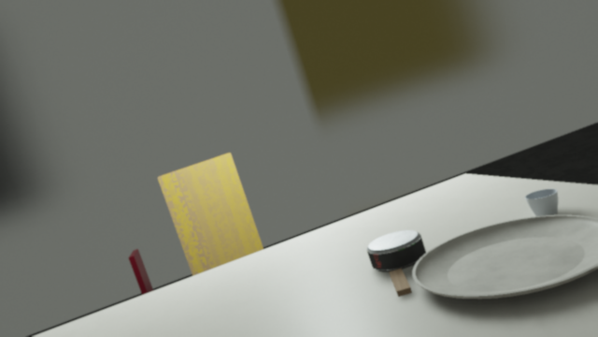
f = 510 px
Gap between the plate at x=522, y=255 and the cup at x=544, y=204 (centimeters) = 3.7
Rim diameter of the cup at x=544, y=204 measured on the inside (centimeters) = 4.3
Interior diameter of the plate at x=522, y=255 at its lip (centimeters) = 23.7
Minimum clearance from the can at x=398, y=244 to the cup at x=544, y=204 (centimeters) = 16.7
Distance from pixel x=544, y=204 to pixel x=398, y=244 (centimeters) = 22.3
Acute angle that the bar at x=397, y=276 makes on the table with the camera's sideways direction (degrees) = 87
